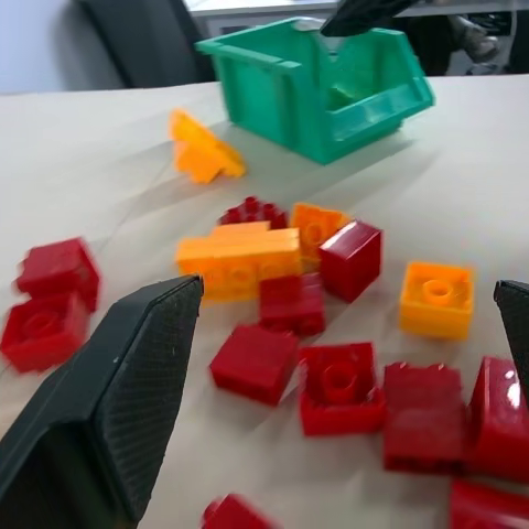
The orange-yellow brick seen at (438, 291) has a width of 3.4 centimetres.
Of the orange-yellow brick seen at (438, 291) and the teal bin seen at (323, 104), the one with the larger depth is the teal bin.
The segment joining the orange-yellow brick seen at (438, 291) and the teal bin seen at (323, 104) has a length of 21.2 centimetres.
